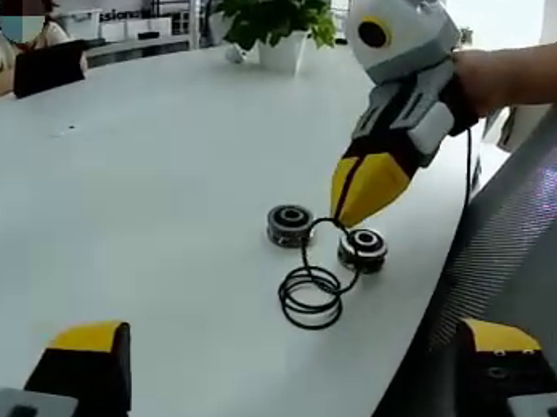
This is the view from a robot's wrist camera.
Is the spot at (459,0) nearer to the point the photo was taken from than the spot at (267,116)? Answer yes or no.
No
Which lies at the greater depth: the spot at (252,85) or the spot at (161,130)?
The spot at (252,85)
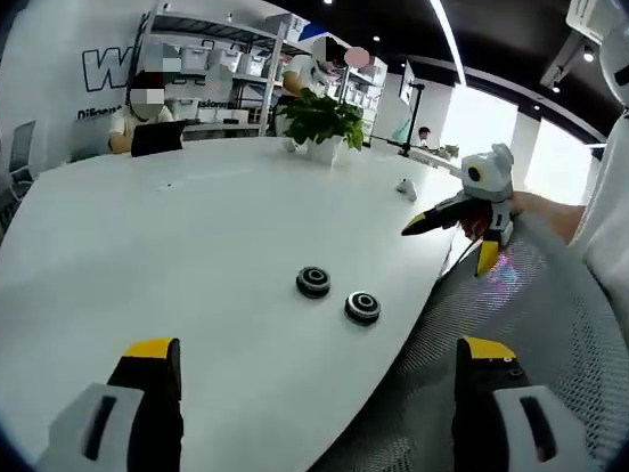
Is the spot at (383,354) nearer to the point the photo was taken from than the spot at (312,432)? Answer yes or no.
No
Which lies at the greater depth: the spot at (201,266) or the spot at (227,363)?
The spot at (201,266)
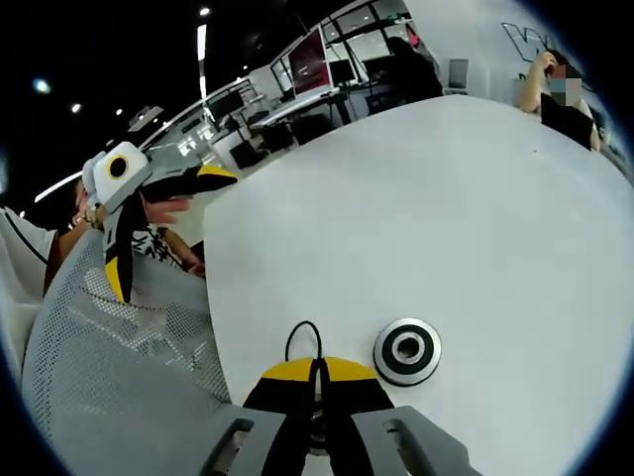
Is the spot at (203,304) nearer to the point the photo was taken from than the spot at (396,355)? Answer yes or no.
No
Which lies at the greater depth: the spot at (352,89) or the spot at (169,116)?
The spot at (169,116)
